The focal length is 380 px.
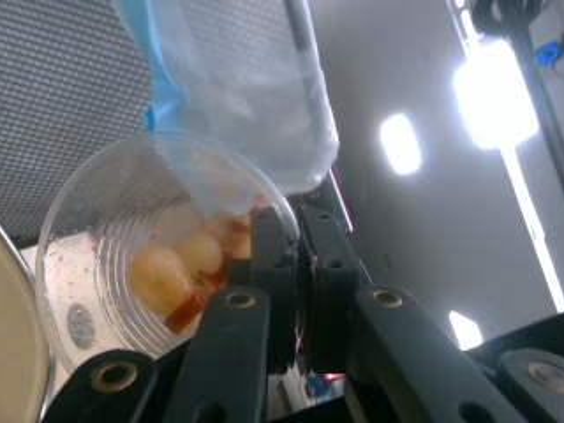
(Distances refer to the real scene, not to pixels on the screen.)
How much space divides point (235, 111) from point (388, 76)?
110.17 inches

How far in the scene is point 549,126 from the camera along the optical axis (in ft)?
7.577

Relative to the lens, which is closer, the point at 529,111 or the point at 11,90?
the point at 11,90

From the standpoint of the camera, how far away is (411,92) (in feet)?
8.784

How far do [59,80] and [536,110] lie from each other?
2.700 metres

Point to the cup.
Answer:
(147,256)

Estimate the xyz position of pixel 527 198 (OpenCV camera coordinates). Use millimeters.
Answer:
(1515, -82, 2481)

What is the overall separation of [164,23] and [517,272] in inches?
119.65

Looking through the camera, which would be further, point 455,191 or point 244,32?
point 455,191

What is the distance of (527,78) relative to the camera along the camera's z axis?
2288 mm

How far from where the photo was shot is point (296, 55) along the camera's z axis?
0.173 metres

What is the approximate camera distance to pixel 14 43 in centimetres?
16.1

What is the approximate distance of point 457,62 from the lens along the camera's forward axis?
243.7cm

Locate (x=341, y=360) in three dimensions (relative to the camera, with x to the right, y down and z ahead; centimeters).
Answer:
(1.2, 3.1, 8.1)

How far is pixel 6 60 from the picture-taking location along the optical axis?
0.164 meters

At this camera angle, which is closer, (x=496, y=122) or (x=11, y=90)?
(x=11, y=90)

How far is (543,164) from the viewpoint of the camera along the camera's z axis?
238.0cm

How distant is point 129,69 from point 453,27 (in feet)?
8.734
